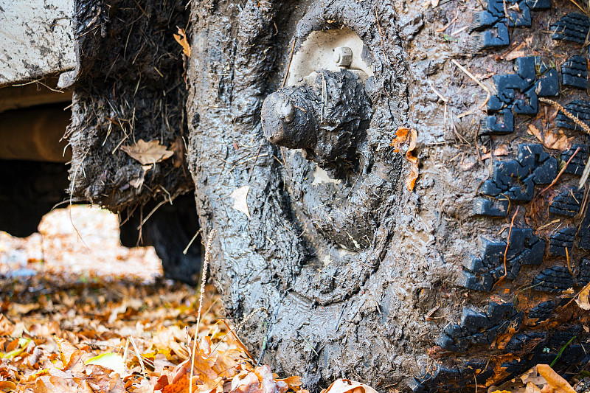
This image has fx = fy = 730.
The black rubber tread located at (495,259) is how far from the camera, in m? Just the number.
0.856
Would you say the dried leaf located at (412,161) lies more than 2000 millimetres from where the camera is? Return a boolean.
False
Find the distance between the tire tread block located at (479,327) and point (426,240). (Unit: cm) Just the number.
12.1
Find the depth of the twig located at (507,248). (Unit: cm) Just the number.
85.4
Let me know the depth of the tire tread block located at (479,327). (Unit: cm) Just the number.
88.4
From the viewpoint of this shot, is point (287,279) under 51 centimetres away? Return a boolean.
False
